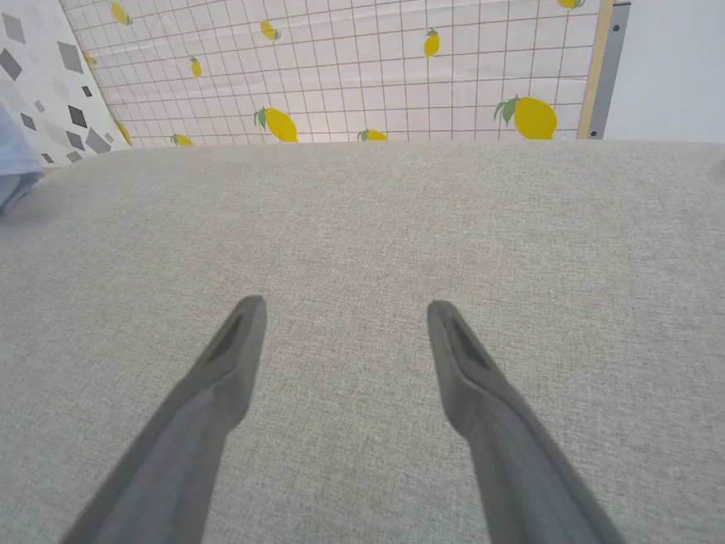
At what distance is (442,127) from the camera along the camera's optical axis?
35.82 inches

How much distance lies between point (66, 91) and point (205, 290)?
1.35 m

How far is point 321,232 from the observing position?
0.29 meters

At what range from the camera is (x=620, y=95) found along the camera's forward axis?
2.918 feet

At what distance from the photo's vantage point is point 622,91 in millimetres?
885

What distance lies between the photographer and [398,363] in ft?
0.67

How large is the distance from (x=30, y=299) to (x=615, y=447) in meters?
0.37

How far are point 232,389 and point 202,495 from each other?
2.0cm

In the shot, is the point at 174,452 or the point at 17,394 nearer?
the point at 174,452

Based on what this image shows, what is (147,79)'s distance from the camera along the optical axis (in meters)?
1.06

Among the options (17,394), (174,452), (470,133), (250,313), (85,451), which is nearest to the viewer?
(174,452)

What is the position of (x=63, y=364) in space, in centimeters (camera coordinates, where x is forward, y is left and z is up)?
(23.4, 18.2, -5.7)

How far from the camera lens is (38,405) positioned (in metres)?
0.22

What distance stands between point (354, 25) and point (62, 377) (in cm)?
84.6

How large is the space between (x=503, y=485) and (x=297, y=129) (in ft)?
3.46

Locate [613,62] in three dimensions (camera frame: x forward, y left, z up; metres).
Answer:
(0.851, -0.513, 0.429)

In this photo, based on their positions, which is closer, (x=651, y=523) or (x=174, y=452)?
(x=174, y=452)

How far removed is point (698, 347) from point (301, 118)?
959 millimetres

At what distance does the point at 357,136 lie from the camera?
985 mm

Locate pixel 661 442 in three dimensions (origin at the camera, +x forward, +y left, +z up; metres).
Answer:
(0.162, -0.115, -0.066)

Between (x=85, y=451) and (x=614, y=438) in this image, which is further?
(x=85, y=451)

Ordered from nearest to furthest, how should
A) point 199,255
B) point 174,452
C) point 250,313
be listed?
point 174,452 < point 250,313 < point 199,255

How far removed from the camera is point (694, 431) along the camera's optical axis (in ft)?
0.53
